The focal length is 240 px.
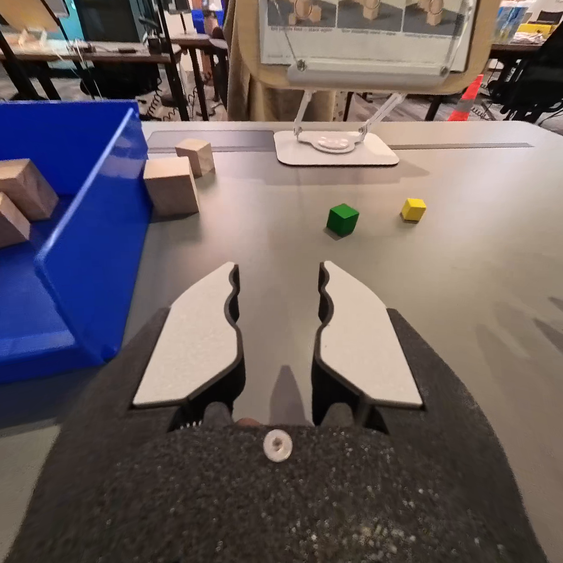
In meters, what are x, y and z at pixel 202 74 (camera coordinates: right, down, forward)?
(-1.053, -2.755, 3.136)

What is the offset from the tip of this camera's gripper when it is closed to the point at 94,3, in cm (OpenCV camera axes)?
(-154.9, -230.0, 181.9)

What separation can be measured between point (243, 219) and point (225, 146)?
0.247 m

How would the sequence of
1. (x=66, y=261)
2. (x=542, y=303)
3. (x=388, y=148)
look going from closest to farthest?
(x=66, y=261), (x=542, y=303), (x=388, y=148)

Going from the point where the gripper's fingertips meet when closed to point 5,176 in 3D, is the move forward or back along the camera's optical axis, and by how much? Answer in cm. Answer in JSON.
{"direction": "forward", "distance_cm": 10.1}

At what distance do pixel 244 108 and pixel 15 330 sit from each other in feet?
4.959

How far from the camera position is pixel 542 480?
140 mm

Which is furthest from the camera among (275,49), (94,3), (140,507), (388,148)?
(94,3)

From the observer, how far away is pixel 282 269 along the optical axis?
0.248 m

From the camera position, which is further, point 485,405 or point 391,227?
point 391,227

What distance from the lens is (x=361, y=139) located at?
48.3 cm

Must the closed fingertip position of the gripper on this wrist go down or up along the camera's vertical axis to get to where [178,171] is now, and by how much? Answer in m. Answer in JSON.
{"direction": "up", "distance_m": 0.118}

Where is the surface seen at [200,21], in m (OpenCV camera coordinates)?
(-0.658, -2.101, 1.909)

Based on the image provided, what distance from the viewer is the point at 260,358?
0.604 feet

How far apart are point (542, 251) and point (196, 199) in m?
0.423

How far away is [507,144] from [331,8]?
1.590ft

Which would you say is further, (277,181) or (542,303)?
(277,181)

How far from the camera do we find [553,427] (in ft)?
0.521

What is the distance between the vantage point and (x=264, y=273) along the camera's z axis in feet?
0.799

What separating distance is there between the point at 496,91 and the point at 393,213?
10.035 ft

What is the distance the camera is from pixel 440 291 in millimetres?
234

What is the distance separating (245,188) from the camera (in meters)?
0.355

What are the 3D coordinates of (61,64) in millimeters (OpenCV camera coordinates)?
(-1633, -1611, 1750)

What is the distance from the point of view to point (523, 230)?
30.6cm

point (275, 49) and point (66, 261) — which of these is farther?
point (275, 49)

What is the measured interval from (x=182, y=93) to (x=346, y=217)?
234.7 centimetres

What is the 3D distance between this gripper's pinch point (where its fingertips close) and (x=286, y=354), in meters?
0.080
